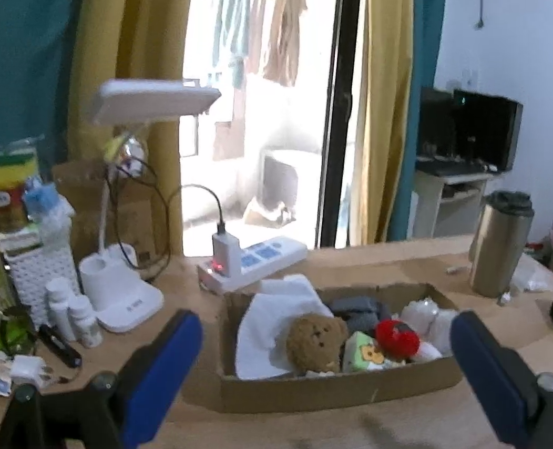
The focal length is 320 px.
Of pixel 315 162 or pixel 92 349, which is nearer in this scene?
pixel 92 349

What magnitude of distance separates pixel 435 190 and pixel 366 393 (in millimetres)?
1212

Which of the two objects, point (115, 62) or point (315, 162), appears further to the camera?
point (315, 162)

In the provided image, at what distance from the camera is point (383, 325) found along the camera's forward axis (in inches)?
12.22

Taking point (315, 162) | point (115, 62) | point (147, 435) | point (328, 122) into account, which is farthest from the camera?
point (315, 162)

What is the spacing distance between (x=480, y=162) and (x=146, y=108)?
6.233ft

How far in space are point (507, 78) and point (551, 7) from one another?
0.687 meters

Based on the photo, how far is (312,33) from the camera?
154.5 centimetres

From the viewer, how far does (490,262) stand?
0.422 meters

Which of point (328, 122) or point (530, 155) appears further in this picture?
point (530, 155)

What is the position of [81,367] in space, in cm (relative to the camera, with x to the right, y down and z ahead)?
(-23.9, 16.6, 30.6)

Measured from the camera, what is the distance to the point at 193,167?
249.4cm

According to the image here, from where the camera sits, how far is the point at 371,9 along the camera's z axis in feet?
2.889

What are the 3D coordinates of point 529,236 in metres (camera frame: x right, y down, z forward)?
(1.736, 0.082, 1.724)

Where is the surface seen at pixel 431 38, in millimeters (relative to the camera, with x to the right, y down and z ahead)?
(804, -1025, 1384)

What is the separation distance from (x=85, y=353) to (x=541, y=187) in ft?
7.820

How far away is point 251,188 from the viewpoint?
2823mm

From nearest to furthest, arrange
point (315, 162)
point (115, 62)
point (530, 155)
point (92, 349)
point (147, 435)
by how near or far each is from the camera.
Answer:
point (147, 435) < point (92, 349) < point (115, 62) < point (530, 155) < point (315, 162)

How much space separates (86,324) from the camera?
0.327 m

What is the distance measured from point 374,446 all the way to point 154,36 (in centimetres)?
68.3

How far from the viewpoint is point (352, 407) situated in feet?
0.930

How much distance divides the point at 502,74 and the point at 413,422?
2246mm

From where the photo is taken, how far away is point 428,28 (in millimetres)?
1353
